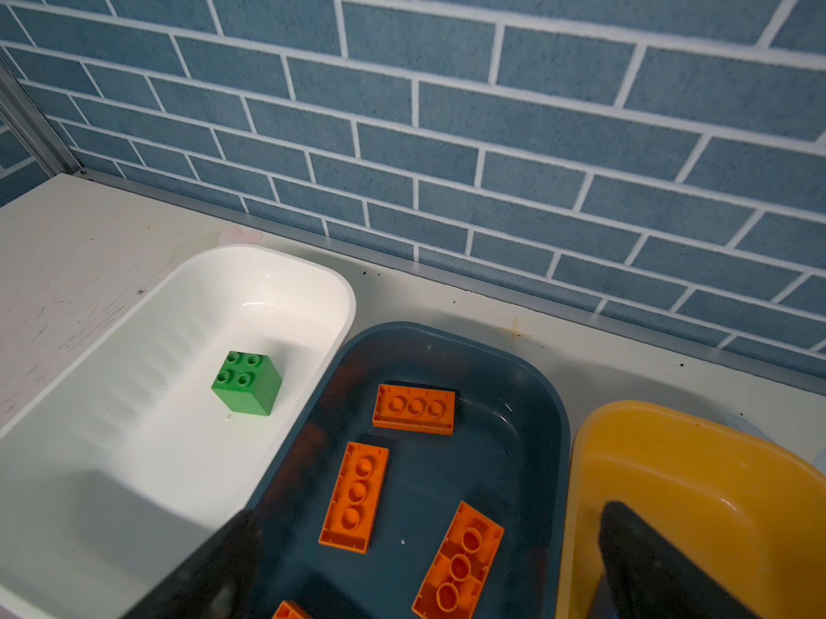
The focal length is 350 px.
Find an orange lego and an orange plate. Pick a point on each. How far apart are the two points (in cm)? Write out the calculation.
Orange lego: pixel (453, 583), depth ≈ 21.4 cm
Orange plate: pixel (412, 409), depth ≈ 28.6 cm
Difference in the image plane ≈ 8.8 cm
Depth difference = 28.6 - 21.4 = 7.2 cm
Straight-line distance = √(difference in the image plane² + depth difference²) = √(8.8² + 7.2²) = 11.4 cm
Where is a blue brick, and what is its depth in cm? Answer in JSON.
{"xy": [794, 179], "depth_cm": 24.4}
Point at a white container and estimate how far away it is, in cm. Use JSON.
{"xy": [126, 462], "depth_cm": 26.6}
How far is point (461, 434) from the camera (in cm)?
28.4
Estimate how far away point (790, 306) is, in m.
0.310
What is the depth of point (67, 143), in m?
0.504
